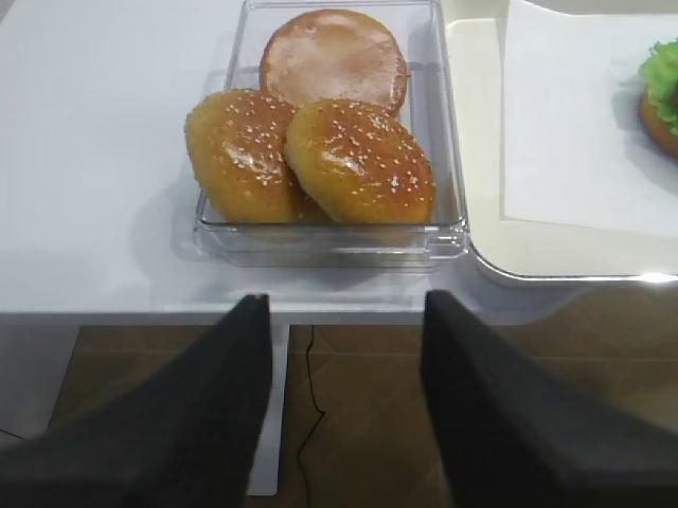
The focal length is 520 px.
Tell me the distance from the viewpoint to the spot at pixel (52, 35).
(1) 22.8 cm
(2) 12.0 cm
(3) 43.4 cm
3

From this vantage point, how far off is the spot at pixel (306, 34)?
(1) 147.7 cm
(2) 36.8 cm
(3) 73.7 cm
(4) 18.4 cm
2

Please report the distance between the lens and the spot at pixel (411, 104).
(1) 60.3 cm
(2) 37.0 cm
2

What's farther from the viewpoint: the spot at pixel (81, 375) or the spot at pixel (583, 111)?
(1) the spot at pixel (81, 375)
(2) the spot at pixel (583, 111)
1

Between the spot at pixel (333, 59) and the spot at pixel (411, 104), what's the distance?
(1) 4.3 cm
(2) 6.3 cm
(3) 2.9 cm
2

